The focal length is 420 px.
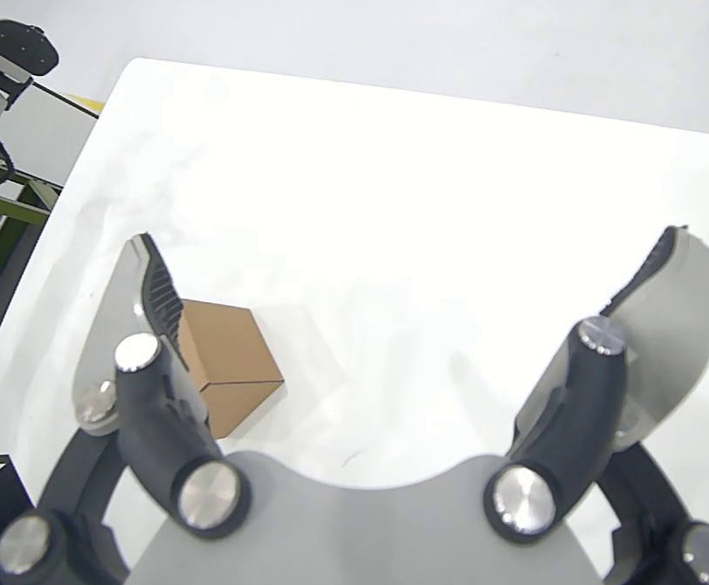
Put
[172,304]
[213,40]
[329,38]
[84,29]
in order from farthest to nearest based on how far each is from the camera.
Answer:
1. [84,29]
2. [213,40]
3. [329,38]
4. [172,304]

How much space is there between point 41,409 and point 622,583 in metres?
0.688

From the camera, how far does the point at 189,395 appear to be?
0.272 feet

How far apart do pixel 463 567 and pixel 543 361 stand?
0.775 ft

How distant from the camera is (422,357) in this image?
31.6 centimetres

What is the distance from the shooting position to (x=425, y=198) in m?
0.330

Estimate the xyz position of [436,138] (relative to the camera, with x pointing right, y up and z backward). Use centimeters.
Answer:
(6.7, 12.9, -33.0)

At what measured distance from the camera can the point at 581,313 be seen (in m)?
0.258

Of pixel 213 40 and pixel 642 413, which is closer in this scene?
pixel 642 413

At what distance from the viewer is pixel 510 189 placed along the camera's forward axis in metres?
0.292

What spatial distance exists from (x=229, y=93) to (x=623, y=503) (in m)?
0.546

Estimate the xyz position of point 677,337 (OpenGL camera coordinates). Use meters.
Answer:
(0.059, -0.009, -0.073)

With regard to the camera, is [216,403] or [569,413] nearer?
[569,413]

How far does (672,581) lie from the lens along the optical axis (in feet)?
0.212

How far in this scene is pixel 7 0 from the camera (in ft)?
11.397

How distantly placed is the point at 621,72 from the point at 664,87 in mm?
99

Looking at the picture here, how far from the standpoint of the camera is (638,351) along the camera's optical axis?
74 millimetres

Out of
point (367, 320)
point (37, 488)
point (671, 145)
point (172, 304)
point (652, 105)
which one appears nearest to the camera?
point (172, 304)

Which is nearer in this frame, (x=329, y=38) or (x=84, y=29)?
(x=329, y=38)

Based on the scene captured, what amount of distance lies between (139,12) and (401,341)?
8.964ft

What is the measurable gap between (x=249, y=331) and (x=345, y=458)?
0.135m

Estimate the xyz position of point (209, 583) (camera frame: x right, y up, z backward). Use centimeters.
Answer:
(-1.8, -3.5, -5.8)

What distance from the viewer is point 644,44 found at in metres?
0.778
